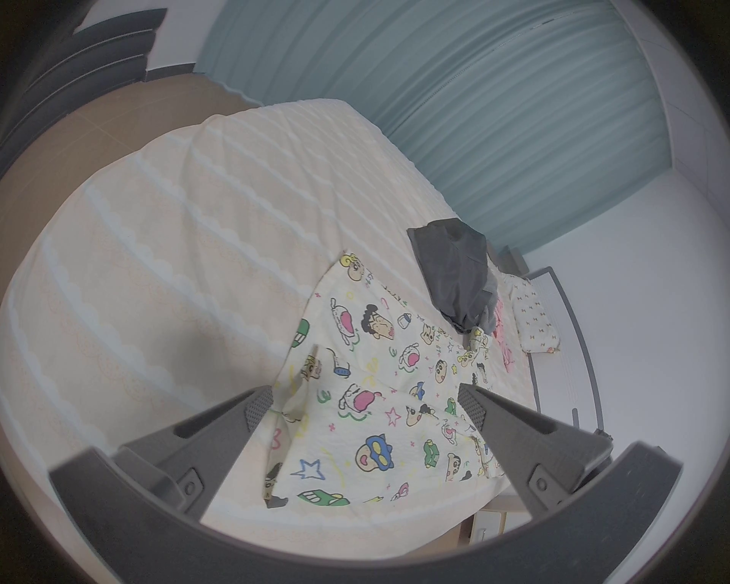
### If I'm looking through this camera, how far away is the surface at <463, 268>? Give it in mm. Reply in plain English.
The surface at <463, 268> sits 435 millimeters from the camera.

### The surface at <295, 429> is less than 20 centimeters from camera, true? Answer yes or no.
yes

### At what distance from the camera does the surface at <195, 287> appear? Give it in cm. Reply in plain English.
The surface at <195, 287> appears at a camera distance of 15.1 centimeters.

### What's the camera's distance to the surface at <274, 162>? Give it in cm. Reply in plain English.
The camera sees the surface at <274, 162> at a depth of 28.5 centimeters.

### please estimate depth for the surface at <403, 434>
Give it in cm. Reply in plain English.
From the viewpoint of this photo, the surface at <403, 434> is 21.6 centimeters away.

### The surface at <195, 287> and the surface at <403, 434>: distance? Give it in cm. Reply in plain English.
Taking depth into account, the surface at <195, 287> and the surface at <403, 434> are 28.7 centimeters apart.

